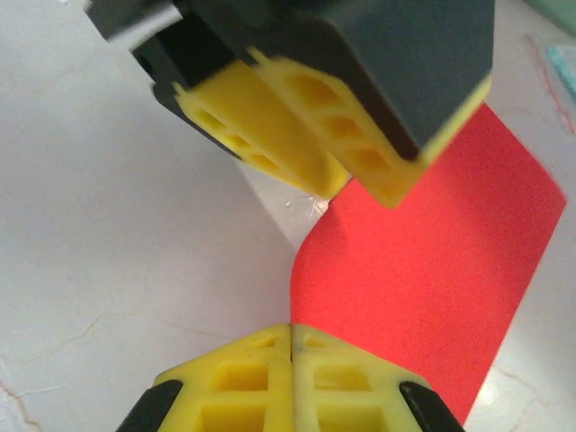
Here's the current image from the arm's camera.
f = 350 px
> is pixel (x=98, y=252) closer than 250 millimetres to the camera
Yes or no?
yes
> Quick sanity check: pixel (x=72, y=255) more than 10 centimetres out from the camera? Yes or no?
yes
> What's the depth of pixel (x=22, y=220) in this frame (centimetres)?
14.2 centimetres
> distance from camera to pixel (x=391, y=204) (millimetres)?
100 millimetres
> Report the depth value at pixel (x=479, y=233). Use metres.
0.178 metres
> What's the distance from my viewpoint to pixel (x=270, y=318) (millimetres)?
144 millimetres
